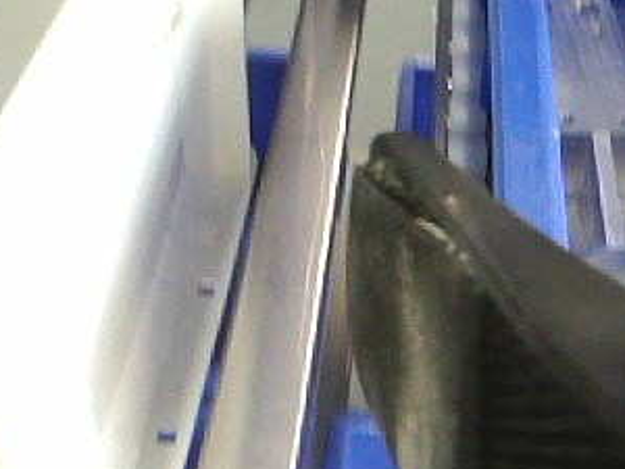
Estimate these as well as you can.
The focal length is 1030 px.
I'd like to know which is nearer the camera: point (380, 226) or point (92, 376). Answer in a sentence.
Of point (380, 226) and point (92, 376), the camera is closer to point (380, 226).
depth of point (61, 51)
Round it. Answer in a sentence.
The camera sees point (61, 51) at a depth of 25 centimetres.
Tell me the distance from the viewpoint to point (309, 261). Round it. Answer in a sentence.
The z-distance from the camera to point (309, 261) is 43 centimetres.
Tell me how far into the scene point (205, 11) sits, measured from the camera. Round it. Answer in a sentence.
Measured from the camera, point (205, 11) is 39 centimetres away.
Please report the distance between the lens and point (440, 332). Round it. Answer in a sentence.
Looking through the camera, point (440, 332) is about 10 centimetres away.
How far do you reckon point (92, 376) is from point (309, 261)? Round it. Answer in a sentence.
The actual distance between point (92, 376) and point (309, 261) is close to 13 centimetres.
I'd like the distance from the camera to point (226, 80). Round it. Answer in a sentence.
The camera is separated from point (226, 80) by 45 centimetres.
